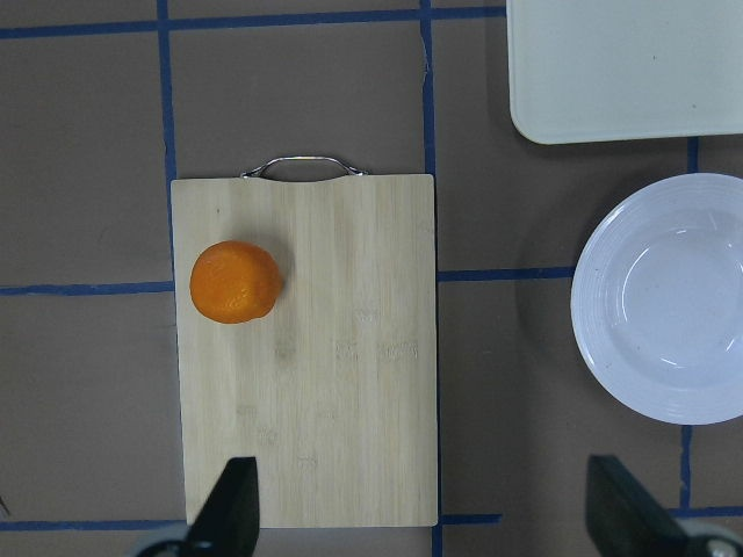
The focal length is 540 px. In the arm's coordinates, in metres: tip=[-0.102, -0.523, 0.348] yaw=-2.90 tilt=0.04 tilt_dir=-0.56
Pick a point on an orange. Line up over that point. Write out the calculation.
Orange: pixel (236, 277)
Spot straight below the gripper: (398, 313)
Error right in the picture ≈ -0.134 m
Error up in the picture ≈ 0.038 m
Picture right, in the arm's axes = (cos(yaw), sin(yaw)) = (cos(-2.90), sin(-2.90)) = (-0.971, -0.239)
Picture up, in the arm's axes = (-sin(yaw), cos(yaw)) = (0.239, -0.971)
Move = error right × picture right + error up × picture up = -0.134 × (-0.971, -0.239) + 0.038 × (0.239, -0.971) = (0.139, -0.005) m
New position = tip + move = (-0.102, -0.523) + (0.139, -0.005) = (0.037, -0.528) m
Distance to move = √(0.139² + (-0.005)²) = 0.139 m
Lined up already (within 0.02 m)? 0.139 ≥ 0.02, so no
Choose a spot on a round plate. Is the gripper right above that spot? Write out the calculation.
Round plate: pixel (656, 301)
Spot straight below the gripper: (398, 313)
Error right in the picture ≈ 0.242 m
Error up in the picture ≈ 0.008 m
Picture right, in the arm's axes = (cos(yaw), sin(yaw)) = (cos(-2.90), sin(-2.90)) = (-0.971, -0.239)
Picture up, in the arm's axes = (-sin(yaw), cos(yaw)) = (0.239, -0.971)
Move = error right × picture right + error up × picture up = 0.242 × (-0.971, -0.239) + 0.008 × (0.239, -0.971) = (-0.233, -0.066) m
New position = tip + move = (-0.102, -0.523) + (-0.233, -0.066) = (-0.335, -0.589) m
Distance to move = √((-0.233)² + (-0.066)²) = 0.242 m
Lined up (within 0.02 m)? 0.242 ≥ 0.02, so no
